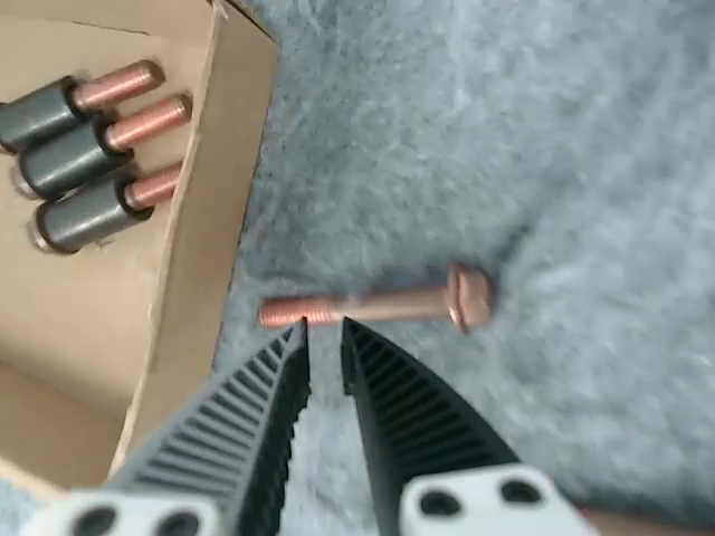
(1) please estimate depth for the loose bolt @ (374, 305)
(A) 0.6 in (B) 1.3 in (C) 2.9 in (D) 6.1 in
Solution: D
(2) From this vantage point, how far off is the tabletop @ (536, 134)?
(A) 1.3 in (B) 5.3 in (C) 2.6 in (D) 10.7 in
Solution: B
(3) Please tell me the depth of the cardboard box @ (191, 269) as seen from the camera.
(A) 3.0 in (B) 6.4 in
Solution: B
(4) how far away is the spot at (154, 57) from the camera in this shot
(A) 2.3 in (B) 8.0 in (C) 14.9 in (D) 4.3 in
Solution: B
